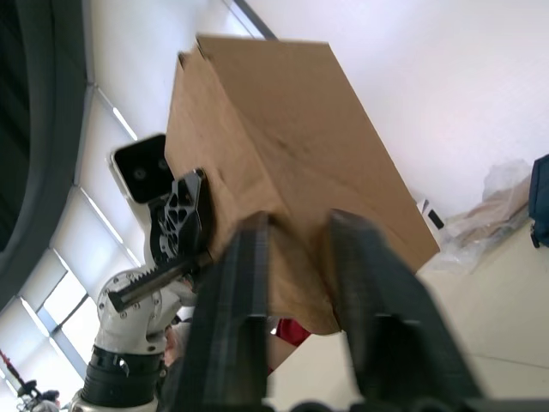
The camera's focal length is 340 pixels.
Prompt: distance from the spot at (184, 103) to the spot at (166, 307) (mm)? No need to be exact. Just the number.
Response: 190

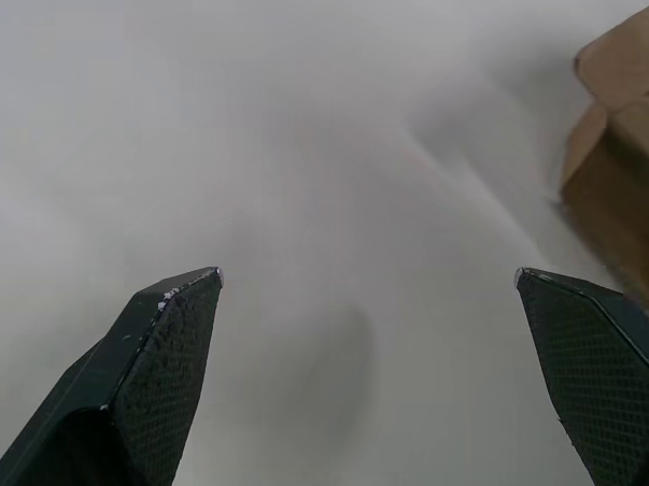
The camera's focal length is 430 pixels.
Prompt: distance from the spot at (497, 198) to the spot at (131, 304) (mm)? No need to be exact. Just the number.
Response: 145

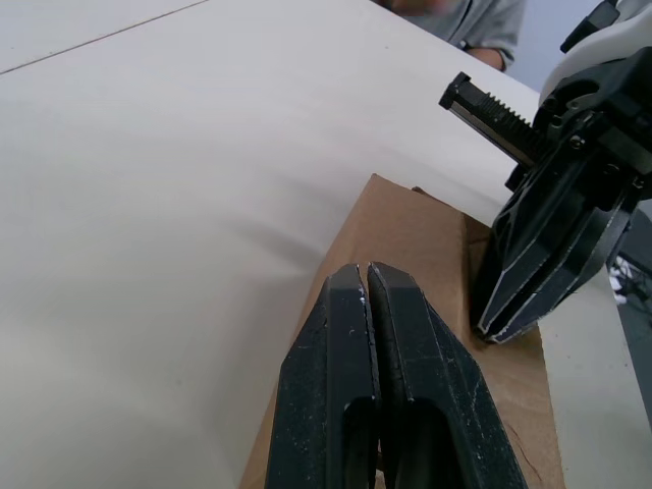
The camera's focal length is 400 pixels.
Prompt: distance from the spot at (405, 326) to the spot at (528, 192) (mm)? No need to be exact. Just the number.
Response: 82

